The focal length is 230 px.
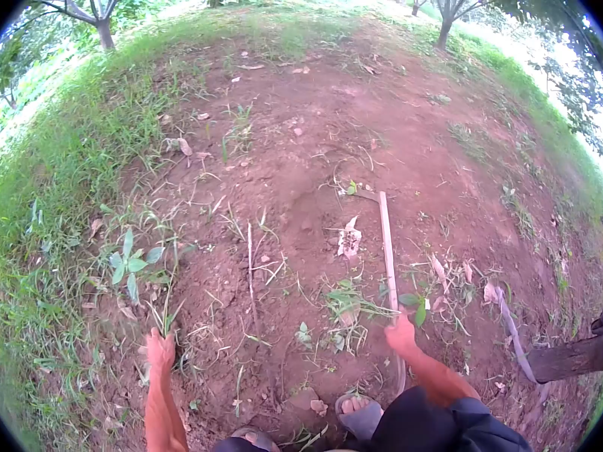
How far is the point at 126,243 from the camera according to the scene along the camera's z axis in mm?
457

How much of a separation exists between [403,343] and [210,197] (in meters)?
0.729

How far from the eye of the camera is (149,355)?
16.74 inches

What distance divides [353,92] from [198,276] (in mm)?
1151

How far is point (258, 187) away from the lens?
2.302ft

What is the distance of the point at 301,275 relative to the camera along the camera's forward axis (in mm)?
607

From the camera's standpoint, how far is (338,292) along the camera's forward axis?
0.621 meters

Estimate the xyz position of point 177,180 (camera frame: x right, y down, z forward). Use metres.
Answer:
(-0.462, -0.171, 0.769)

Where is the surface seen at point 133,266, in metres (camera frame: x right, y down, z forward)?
(-0.411, 0.099, 0.454)

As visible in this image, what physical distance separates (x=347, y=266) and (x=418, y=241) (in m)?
0.283

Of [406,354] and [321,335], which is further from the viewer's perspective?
[321,335]

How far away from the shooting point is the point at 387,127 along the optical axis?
101.6 centimetres

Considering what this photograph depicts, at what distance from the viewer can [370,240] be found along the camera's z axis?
716mm

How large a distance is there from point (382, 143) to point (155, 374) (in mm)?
1142

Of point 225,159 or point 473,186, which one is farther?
point 473,186

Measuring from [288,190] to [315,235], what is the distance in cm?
15.4

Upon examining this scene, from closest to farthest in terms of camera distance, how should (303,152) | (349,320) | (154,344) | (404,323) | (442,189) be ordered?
(154,344) < (404,323) < (349,320) < (303,152) < (442,189)

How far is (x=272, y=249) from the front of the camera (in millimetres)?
612

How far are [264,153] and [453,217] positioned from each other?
795 mm

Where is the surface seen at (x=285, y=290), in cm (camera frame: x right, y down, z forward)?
(-4.1, 16.1, 56.7)

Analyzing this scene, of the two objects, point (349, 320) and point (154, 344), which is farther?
point (349, 320)

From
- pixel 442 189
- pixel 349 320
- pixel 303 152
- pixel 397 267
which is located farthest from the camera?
pixel 442 189

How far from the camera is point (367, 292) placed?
2.133 feet
